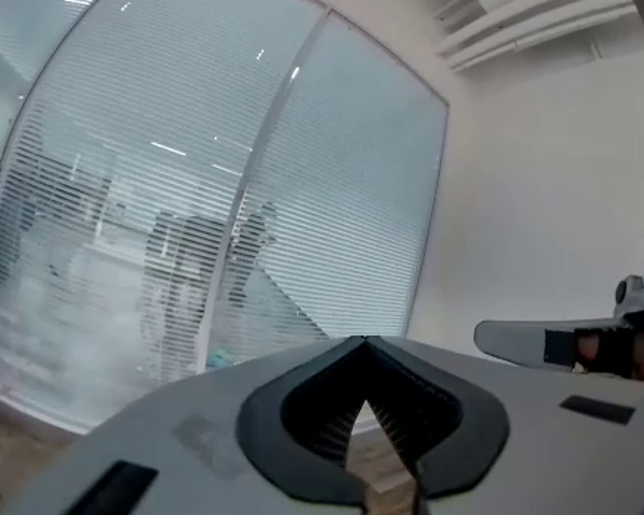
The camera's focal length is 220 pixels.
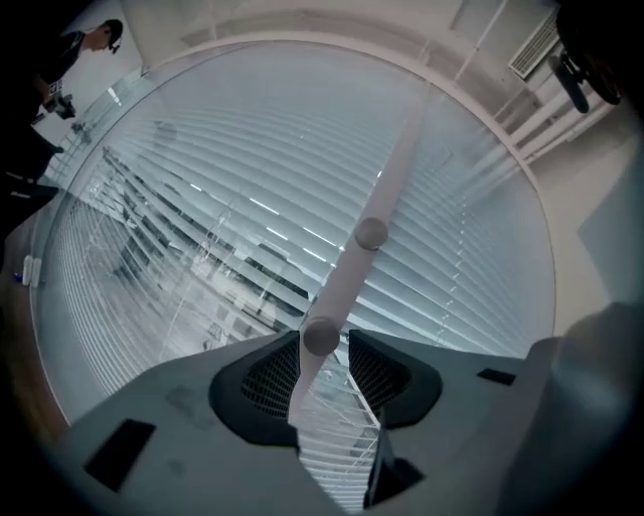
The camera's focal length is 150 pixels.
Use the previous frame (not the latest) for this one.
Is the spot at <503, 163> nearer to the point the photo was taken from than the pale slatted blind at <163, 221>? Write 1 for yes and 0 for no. 0
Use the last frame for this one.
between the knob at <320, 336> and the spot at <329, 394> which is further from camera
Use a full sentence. From the camera's viewpoint, the farther of the knob at <320, 336> and the spot at <329, 394> is the spot at <329, 394>.
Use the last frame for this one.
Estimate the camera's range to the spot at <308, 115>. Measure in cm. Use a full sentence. The camera depth at the spot at <308, 115> is 26.4 cm.
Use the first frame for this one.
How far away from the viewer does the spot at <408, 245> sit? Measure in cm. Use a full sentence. From where the picture was taken, the spot at <408, 245> is about 126.1 cm away.
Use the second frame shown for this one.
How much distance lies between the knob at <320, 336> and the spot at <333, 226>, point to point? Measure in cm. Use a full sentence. Measured point to point, the knob at <320, 336> and the spot at <333, 226> are 14.1 cm apart.
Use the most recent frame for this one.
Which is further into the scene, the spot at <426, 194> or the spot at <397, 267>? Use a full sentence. Seen from the camera, of the spot at <426, 194> and the spot at <397, 267> the further one is the spot at <426, 194>.
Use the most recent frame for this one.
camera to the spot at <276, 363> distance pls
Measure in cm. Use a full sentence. The spot at <276, 363> appears at a camera distance of 6.6 cm.
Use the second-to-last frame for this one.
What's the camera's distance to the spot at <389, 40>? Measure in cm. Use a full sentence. The z-distance from the camera to the spot at <389, 40> is 100.6 cm.
